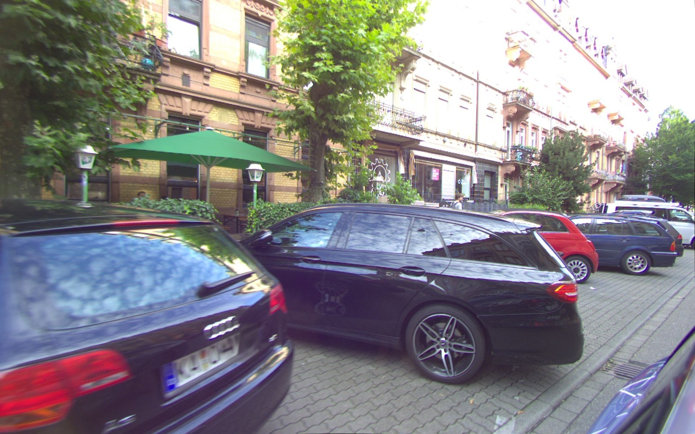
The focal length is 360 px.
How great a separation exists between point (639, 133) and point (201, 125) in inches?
2060

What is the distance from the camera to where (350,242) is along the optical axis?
348 centimetres

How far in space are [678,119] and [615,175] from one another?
33.2 feet

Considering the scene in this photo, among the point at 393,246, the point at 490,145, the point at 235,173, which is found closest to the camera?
the point at 393,246

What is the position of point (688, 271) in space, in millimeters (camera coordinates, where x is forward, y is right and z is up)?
(9472, 9102, -1496)

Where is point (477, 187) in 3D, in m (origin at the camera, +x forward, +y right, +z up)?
(21.66, 8.15, 1.47)

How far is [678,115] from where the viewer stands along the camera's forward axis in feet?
132

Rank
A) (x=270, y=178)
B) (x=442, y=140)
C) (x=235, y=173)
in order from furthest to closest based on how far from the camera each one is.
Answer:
(x=442, y=140), (x=270, y=178), (x=235, y=173)

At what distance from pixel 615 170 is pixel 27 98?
50.5 meters

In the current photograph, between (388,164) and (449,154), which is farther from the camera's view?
(449,154)

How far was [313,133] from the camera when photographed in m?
10.1

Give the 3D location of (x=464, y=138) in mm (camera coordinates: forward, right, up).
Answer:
(20608, 6995, 4111)

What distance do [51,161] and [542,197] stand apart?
22833mm

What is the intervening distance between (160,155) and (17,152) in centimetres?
368

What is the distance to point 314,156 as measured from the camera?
33.9 feet

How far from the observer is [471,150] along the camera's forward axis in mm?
21154

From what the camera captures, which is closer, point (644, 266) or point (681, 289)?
point (681, 289)

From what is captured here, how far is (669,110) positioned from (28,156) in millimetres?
56993

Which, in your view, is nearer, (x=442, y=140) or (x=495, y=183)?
(x=442, y=140)

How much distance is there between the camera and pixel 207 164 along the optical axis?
947 cm

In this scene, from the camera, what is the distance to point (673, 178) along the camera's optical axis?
45517 millimetres

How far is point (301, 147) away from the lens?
13.4 meters

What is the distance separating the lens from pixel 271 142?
12637 mm
